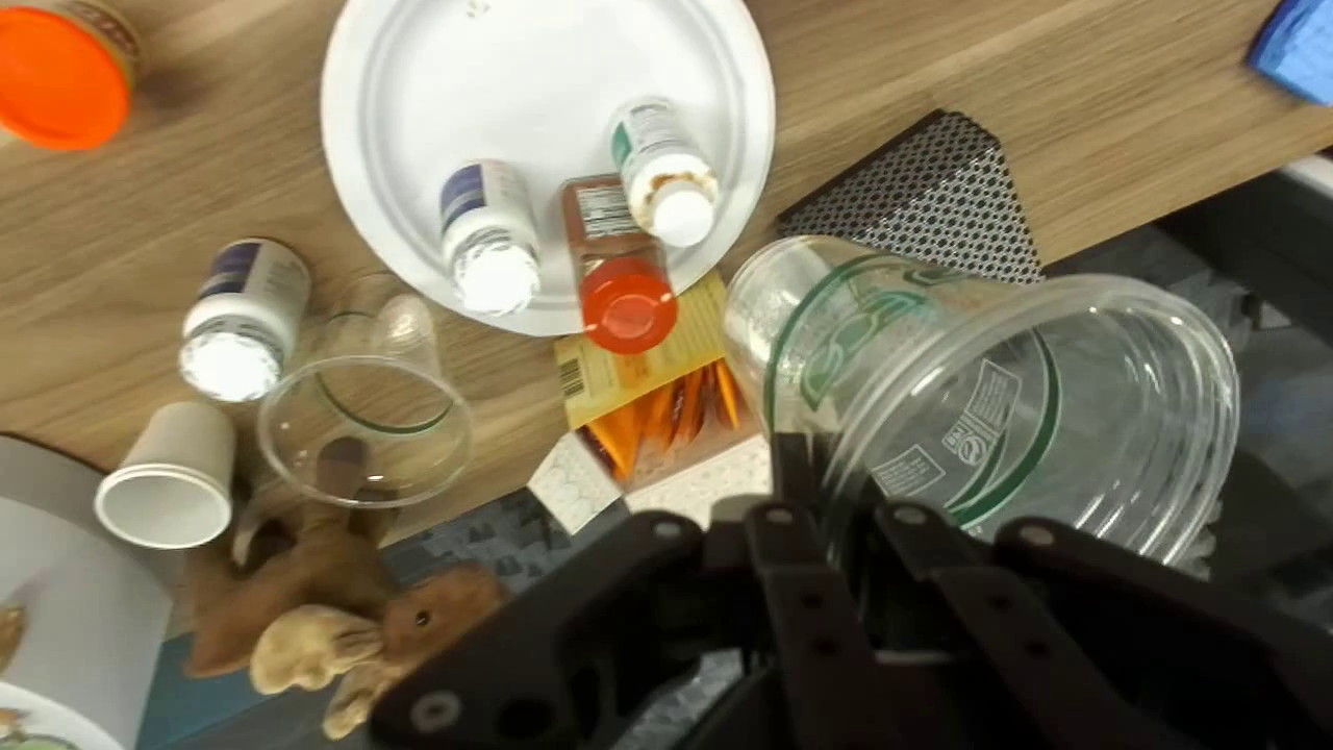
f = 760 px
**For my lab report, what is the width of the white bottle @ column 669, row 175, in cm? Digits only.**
3.8

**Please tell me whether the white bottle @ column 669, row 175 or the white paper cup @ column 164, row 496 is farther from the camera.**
white paper cup

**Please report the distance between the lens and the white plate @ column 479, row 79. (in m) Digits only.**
0.368

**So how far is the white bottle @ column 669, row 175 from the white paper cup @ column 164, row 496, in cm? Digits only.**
33.8

